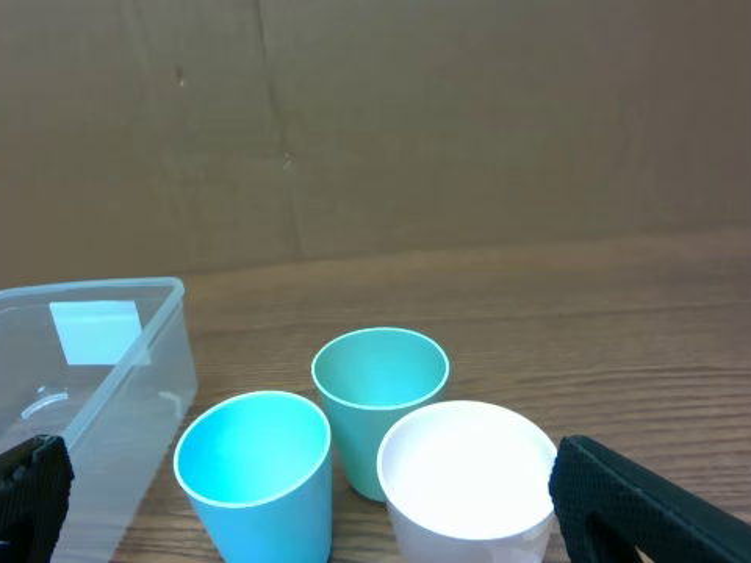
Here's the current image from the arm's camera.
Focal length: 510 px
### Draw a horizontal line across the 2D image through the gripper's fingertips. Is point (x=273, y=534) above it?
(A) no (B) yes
(A)

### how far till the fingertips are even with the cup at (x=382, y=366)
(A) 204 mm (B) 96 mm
(A)

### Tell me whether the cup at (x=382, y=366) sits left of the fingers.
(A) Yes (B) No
(B)

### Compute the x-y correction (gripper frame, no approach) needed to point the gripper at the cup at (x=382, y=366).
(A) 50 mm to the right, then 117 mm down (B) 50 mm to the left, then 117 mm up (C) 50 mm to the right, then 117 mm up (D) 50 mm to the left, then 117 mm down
(A)

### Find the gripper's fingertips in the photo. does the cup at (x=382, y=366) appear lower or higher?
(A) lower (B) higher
(B)

